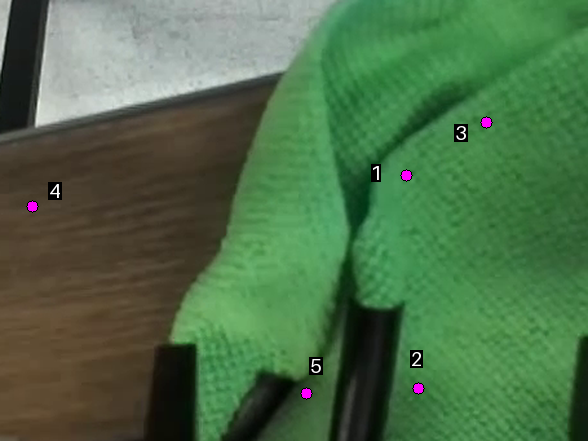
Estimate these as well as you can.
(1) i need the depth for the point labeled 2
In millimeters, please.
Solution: 180 millimeters
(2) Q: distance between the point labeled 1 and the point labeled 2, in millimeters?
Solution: 41 millimeters
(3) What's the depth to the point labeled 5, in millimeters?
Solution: 182 millimeters
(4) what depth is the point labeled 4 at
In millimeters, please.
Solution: 195 millimeters
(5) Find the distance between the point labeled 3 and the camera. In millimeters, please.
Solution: 169 millimeters
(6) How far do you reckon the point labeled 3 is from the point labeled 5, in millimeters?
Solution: 61 millimeters
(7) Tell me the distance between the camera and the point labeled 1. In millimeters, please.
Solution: 172 millimeters
